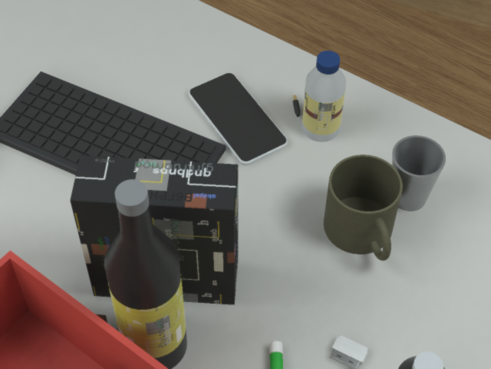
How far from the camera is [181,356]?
1071 millimetres

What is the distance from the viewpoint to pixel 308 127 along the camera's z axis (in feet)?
4.142

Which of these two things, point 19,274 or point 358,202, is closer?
point 19,274

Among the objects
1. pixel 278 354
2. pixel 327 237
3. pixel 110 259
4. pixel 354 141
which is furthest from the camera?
pixel 354 141

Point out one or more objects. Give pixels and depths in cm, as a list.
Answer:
- keyboard (93, 128): 126.3 cm

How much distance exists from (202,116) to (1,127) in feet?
0.905

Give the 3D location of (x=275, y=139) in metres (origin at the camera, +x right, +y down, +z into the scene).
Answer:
(0.041, -0.061, 1.265)

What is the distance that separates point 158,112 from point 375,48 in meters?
1.209

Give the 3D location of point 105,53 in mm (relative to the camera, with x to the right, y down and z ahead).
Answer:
(-208, -194, 1373)

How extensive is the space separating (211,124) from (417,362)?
1.585 feet

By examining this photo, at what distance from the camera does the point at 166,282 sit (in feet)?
3.032

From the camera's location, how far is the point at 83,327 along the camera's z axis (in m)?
1.010

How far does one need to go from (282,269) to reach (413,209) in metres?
0.193

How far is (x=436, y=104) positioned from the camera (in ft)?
7.479

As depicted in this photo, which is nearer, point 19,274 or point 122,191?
point 122,191

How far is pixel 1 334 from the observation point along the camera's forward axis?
108.7 centimetres

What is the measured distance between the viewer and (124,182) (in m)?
0.854

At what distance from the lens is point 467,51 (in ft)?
7.834
